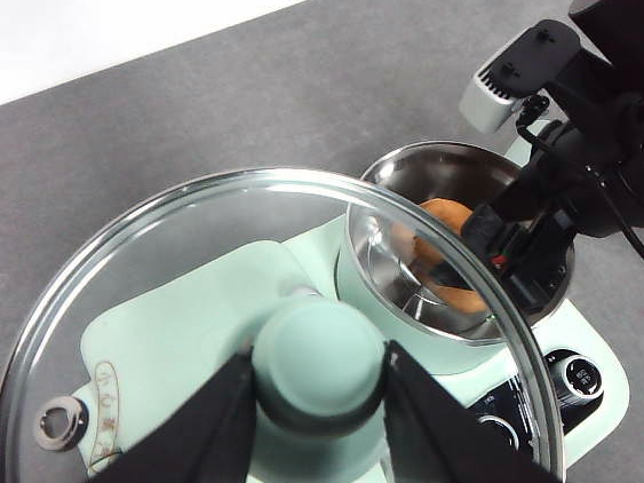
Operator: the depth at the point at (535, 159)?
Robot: Around 30.7 centimetres
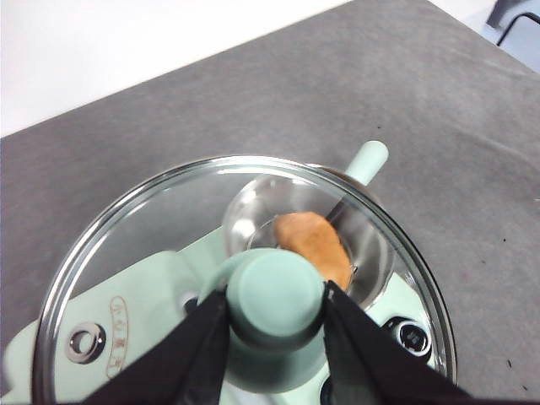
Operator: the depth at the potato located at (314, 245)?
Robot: Around 19.0 centimetres
